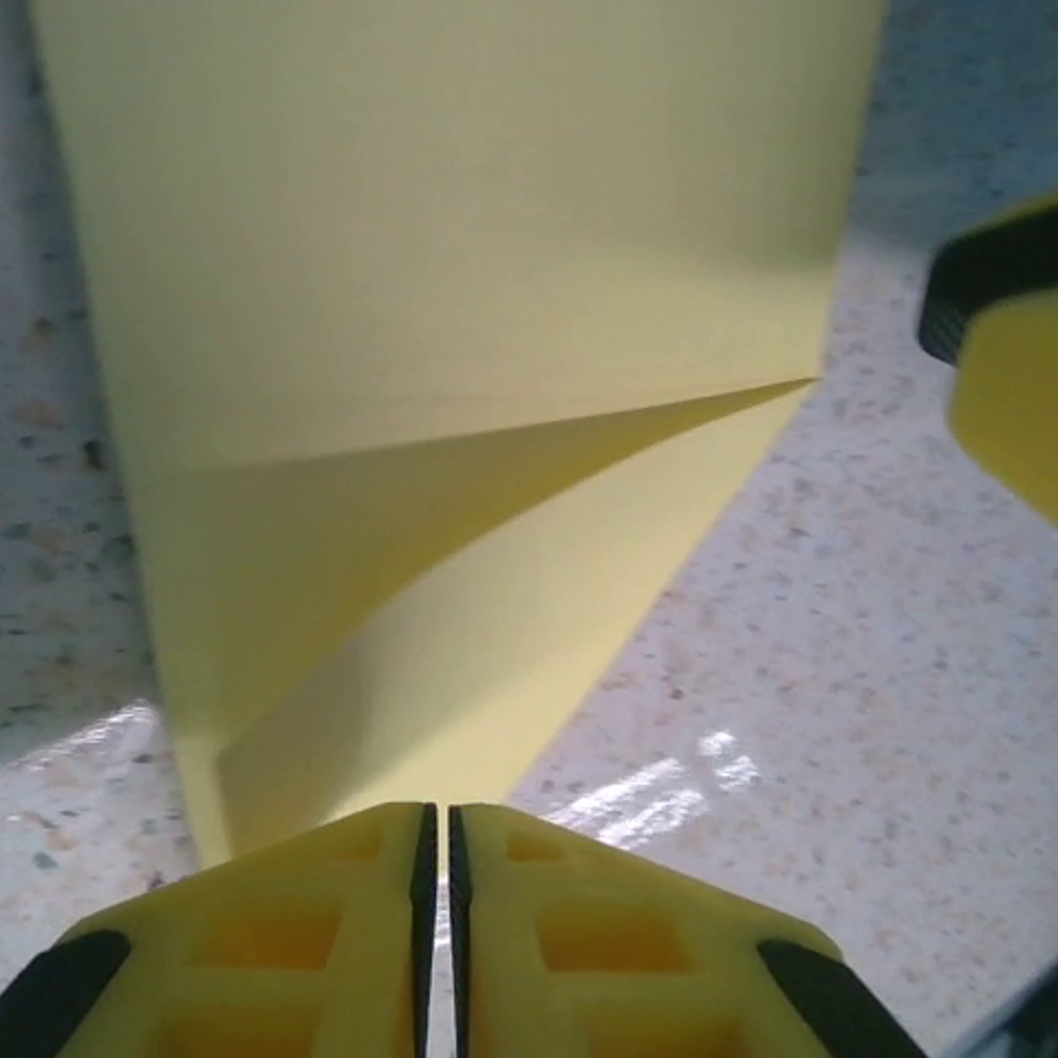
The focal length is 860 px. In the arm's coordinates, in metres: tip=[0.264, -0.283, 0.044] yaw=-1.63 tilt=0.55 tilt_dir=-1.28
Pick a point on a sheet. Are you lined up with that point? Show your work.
Sheet: pixel (455, 331)
Spot straight below the gripper: (325, 709)
Offset right in the image ~ 0.020 m
Offset up in the image ~ 0.051 m
Image right, in the arm's axes = (cos(yaw), sin(yaw)) = (cos(-1.63), sin(-1.63)) = (-0.059, -0.998)
Image up, in the arm's axes = (-sin(yaw), cos(yaw)) = (0.998, -0.059)
Move = offset right * image right + offset up * image up = 0.020 * (-0.059, -0.998) + 0.051 * (0.998, -0.059) = (0.050, -0.023) m
Goal = tip + move = (0.264, -0.283) + (0.050, -0.023) = (0.314, -0.306) m
Distance to move = sqrt(0.050**2 + (-0.023)**2) = 0.055 m
Lined up (within 0.02 m)? 0.055 >= 0.02, so no
